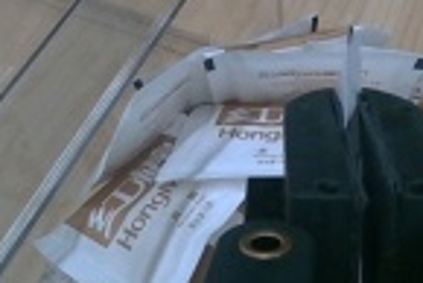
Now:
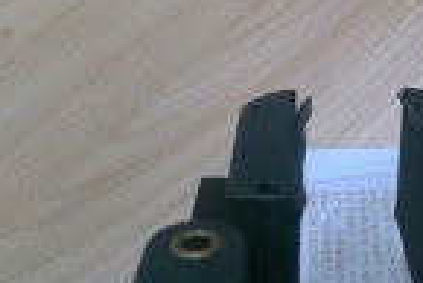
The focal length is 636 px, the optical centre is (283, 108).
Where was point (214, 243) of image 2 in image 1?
on the gripper
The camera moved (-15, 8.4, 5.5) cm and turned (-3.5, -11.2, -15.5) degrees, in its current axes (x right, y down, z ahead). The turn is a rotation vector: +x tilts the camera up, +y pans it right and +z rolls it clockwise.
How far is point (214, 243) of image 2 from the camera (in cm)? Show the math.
In image 1: it moves with the camera, so can't triangulate
Depth by eye ≈ 7.1 cm
